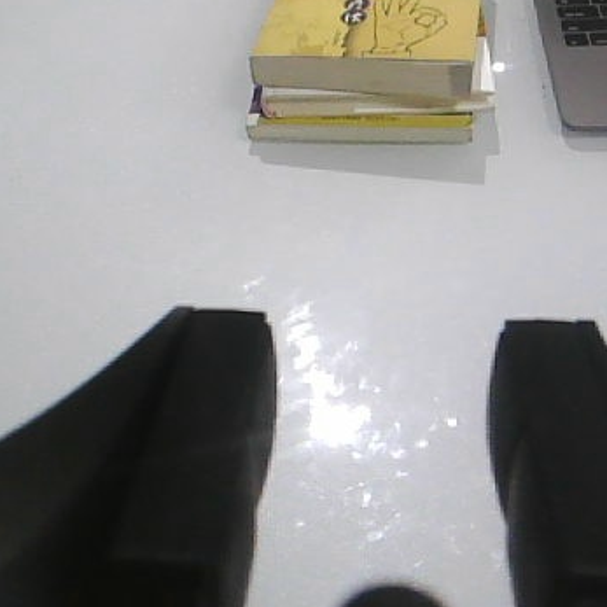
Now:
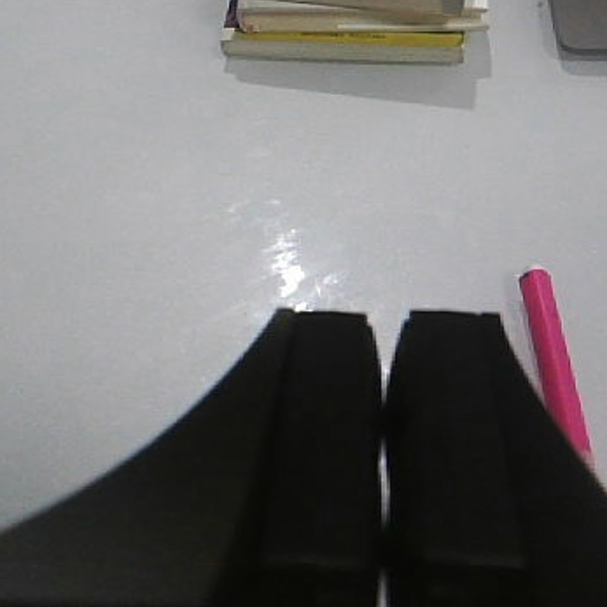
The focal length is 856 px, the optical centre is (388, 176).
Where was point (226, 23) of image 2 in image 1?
[251, 110]
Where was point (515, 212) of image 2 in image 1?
[525, 280]
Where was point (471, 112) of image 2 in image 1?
[482, 187]
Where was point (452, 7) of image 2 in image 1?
[460, 91]
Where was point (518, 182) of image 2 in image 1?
[527, 252]
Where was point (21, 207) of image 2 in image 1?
[61, 283]
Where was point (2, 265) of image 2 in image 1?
[43, 337]
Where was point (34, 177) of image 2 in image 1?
[72, 255]
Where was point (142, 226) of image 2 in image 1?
[173, 299]
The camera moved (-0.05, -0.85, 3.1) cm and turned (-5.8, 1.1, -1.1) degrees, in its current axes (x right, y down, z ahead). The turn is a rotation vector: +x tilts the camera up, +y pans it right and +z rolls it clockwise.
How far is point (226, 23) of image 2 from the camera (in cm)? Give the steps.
In image 1: (251, 110)
Lens distortion: small
Corrected for the turn = (251, 110) rotated by (5.8, -1.1, 1.1) degrees = (234, 19)
Disparity in x = 234 - 226 = 8 px, too small to triangulate
Depth by eye ≈ 54.7 cm
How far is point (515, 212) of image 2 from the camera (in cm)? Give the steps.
In image 1: (525, 280)
Lens distortion: small
Corrected for the turn = (525, 280) rotated by (5.8, -1.1, 1.1) degrees = (506, 195)
Disparity in y = 195 - 212 = -17 px
Pixels from centre = 195 - 176 = 19 px
Depth = (focal length · move down - pixels from centre · move ahead) / disparity = (856 · (-0.85) - 19 · 3.1) / (-17) = (-727.6 - 58.9) / (-17) = -786.5 / (-17) = 46.3 cm
